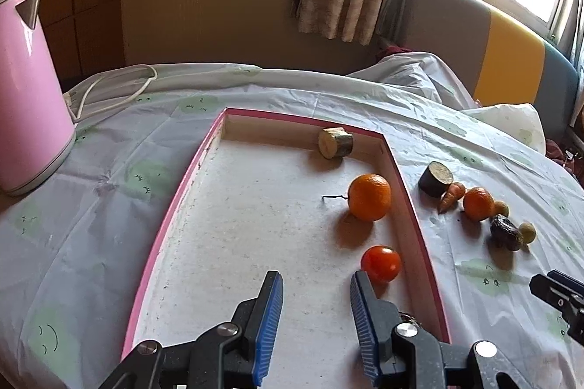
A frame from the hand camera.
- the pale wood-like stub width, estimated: 3.9 centimeters
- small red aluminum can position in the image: not visible
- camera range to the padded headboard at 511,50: 80.2 centimeters
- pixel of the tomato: 380,263
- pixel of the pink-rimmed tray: 182,199
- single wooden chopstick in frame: no
